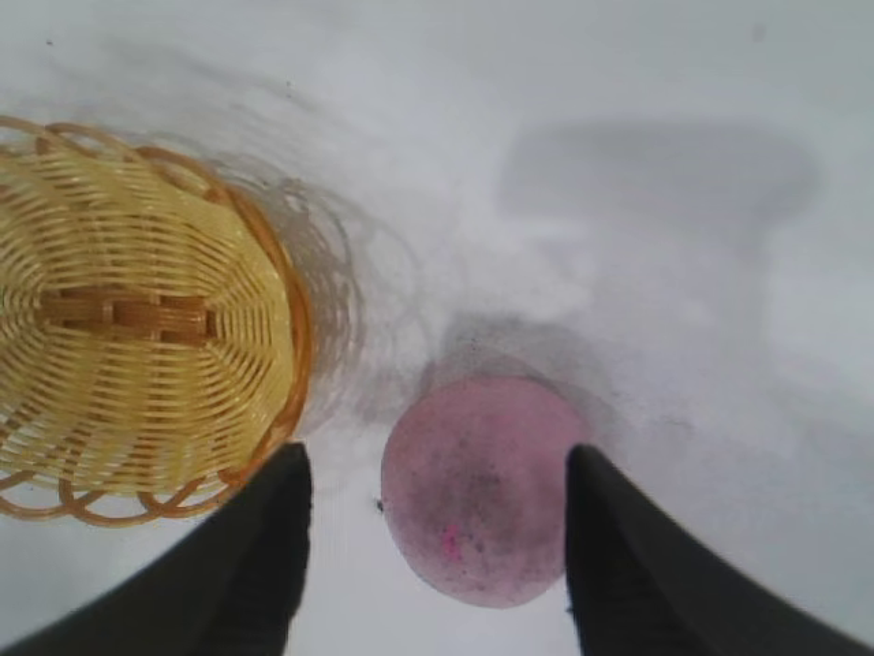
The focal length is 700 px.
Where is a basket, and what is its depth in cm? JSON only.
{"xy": [156, 324], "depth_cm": 23.8}
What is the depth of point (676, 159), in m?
0.203
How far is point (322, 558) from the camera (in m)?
0.243
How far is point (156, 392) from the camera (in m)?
0.237
